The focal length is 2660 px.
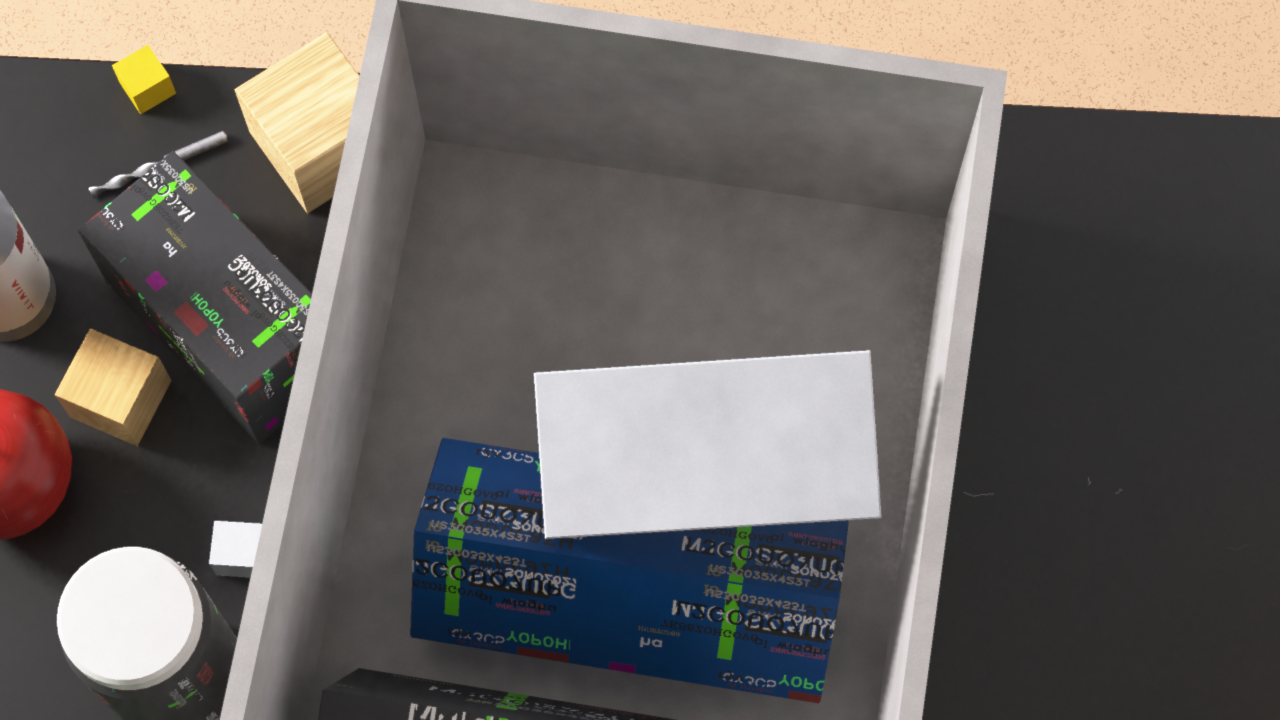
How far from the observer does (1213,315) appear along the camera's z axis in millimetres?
1389

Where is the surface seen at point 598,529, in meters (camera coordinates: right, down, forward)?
(-0.019, 0.077, 1.210)

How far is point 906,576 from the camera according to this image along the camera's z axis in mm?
1258

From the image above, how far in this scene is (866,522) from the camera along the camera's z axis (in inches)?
53.20

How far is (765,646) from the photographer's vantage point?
126.7 centimetres

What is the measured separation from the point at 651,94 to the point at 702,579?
0.25 meters

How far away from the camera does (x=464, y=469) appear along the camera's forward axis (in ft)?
4.22

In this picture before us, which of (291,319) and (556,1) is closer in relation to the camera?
(291,319)

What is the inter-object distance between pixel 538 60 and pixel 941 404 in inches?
10.62

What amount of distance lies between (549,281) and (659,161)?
8.5cm

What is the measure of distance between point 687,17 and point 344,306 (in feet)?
4.17

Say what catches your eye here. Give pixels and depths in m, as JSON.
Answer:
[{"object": "cube", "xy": [303, 117], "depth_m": 1.365}]

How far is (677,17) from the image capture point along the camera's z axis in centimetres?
247.0

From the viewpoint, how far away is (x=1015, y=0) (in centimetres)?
247.5

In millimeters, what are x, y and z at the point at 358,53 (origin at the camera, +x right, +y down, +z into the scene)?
(-261, -284, 2460)

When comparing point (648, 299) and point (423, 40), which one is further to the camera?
point (648, 299)

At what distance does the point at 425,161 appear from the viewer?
4.643ft

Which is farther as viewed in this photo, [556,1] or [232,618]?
[556,1]
